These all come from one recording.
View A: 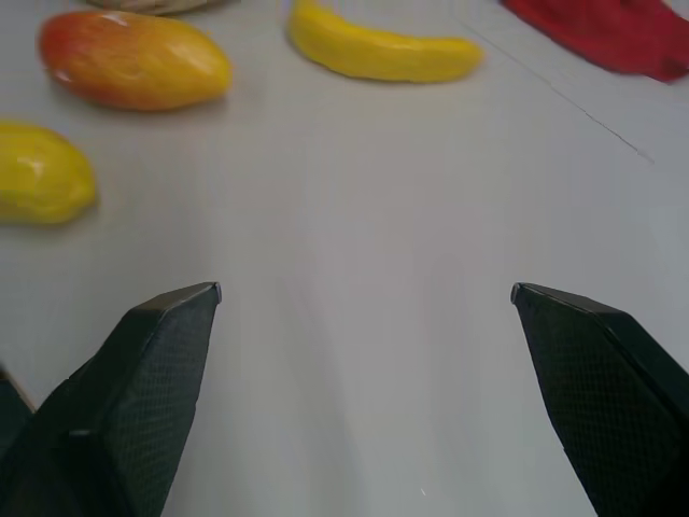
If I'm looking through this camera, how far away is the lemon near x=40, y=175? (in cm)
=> Approximately 18.9 centimeters.
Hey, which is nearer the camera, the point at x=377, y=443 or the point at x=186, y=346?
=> The point at x=186, y=346.
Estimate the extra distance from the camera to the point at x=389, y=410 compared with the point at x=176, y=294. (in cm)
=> Approximately 10.7 centimeters.
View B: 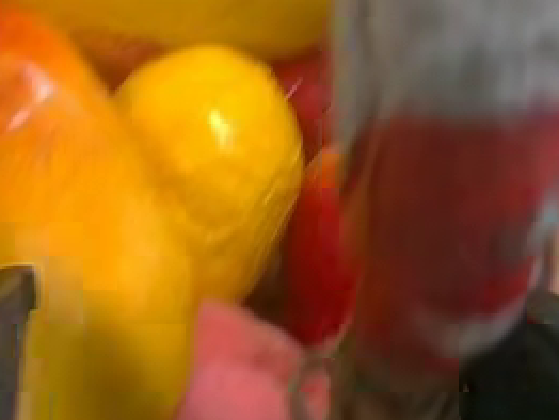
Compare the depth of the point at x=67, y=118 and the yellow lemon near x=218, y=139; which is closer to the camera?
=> The point at x=67, y=118.
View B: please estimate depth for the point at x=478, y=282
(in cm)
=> Approximately 7.7 centimeters.
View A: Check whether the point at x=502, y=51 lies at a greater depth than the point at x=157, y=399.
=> Yes.
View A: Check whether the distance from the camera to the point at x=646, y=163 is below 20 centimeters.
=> No.
